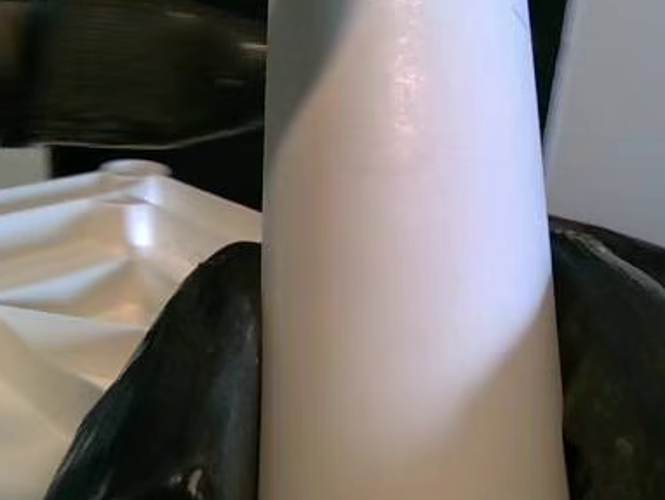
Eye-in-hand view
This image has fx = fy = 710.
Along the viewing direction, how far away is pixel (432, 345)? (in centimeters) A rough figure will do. about 7 centimeters
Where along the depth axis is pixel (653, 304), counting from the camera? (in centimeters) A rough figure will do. about 7 centimeters
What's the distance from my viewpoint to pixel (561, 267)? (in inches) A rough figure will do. about 3 inches
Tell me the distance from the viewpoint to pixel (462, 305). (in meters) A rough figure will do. about 0.07 meters
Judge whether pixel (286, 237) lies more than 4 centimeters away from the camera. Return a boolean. true
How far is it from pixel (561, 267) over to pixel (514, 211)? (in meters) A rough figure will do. about 0.01 meters
